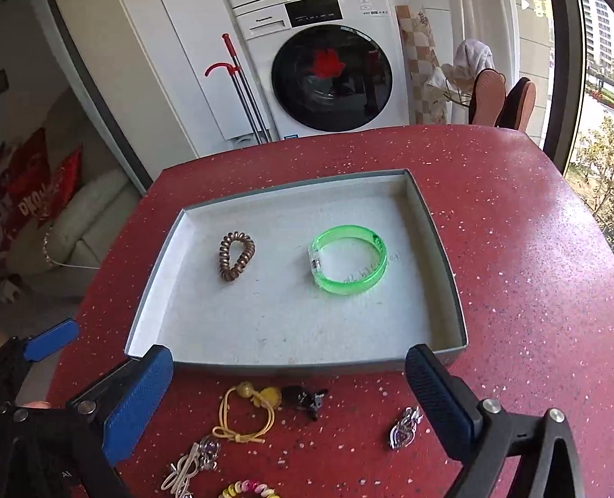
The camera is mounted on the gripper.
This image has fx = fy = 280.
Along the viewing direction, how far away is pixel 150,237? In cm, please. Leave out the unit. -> 38.6
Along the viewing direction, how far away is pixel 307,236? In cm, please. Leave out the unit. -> 29.7
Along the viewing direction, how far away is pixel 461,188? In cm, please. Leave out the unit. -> 30.5
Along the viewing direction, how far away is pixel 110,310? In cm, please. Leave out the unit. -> 30.3
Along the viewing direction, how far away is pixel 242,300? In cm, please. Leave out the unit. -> 25.9
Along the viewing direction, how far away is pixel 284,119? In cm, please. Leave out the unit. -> 114.2
